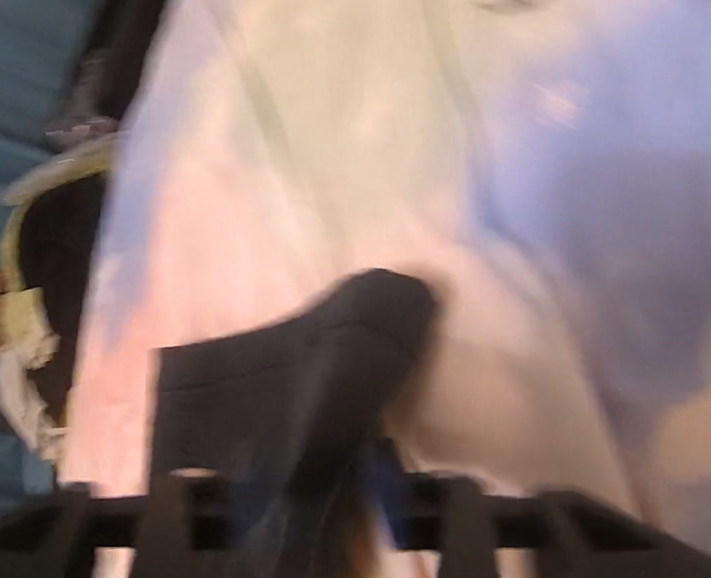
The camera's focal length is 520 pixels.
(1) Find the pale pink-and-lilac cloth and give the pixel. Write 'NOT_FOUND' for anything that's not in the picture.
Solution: [396, 142]
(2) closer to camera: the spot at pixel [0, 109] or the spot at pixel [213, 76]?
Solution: spot at pixel [213, 76]
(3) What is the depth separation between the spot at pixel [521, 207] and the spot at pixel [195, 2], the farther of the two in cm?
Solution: 27.4
